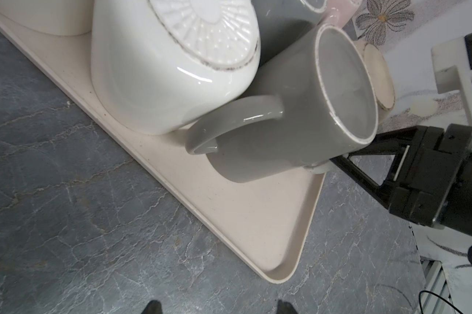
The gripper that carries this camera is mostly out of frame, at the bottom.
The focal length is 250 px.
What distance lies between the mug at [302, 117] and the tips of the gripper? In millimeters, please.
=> 100
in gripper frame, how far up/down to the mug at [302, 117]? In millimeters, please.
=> 52 up
